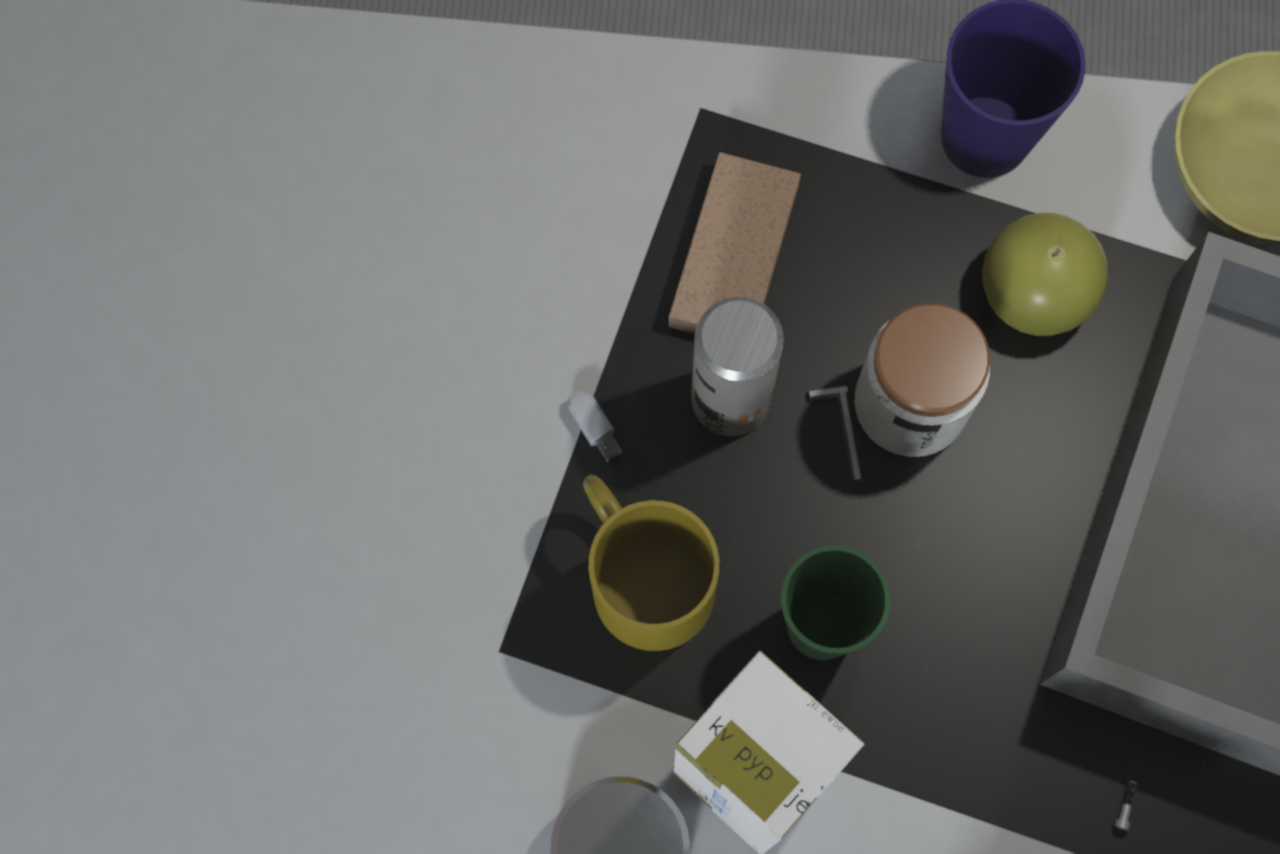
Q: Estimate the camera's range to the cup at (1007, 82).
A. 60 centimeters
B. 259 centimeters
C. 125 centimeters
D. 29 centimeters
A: C
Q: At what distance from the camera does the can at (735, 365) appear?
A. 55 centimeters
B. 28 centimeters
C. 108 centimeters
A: C
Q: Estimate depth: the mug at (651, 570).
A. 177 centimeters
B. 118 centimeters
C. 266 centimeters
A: B
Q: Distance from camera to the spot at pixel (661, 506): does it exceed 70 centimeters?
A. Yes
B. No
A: A
